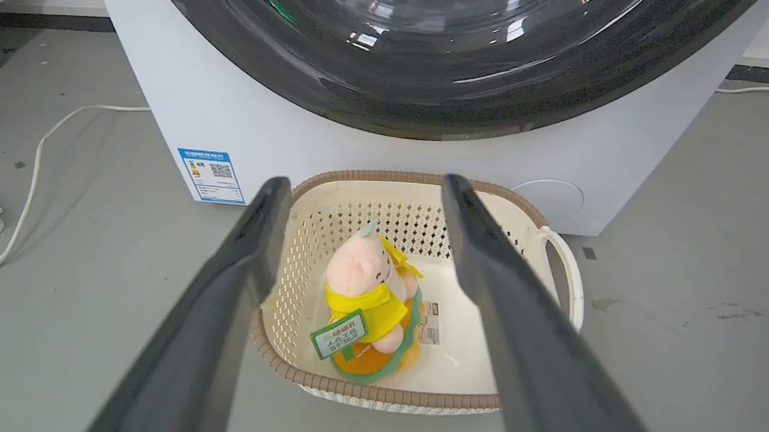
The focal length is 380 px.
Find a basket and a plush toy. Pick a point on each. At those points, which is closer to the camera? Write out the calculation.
Basket: pixel (450, 375), depth ~ 43.9 cm
Plush toy: pixel (370, 280), depth ~ 36.8 cm
Comparison: 36.8 < 43.9
Closer to the camera: plush toy
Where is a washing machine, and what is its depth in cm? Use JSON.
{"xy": [492, 36], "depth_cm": 33.5}
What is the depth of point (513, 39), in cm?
32.7
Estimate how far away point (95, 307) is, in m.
0.491
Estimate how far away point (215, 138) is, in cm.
47.1
